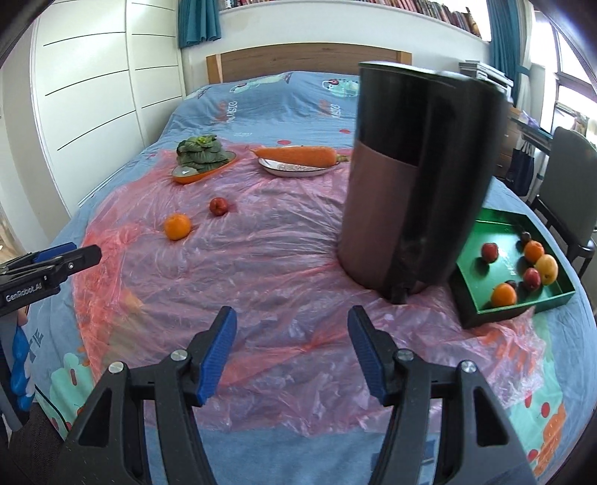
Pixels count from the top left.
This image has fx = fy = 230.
How far is the green tray at pixel <485, 298> located from the small red fruit at pixel <218, 206>, in cm? Digits only.

42.6

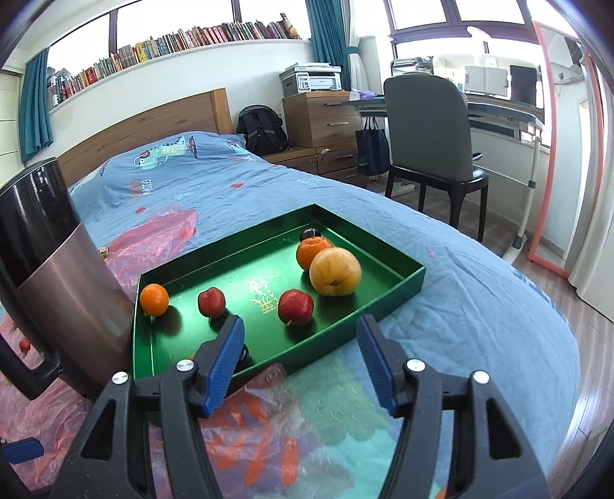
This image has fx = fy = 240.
How far is the bed at pixel <269, 184> located from the green tray at pixel <403, 285>, in cm? Digits only.

53.1

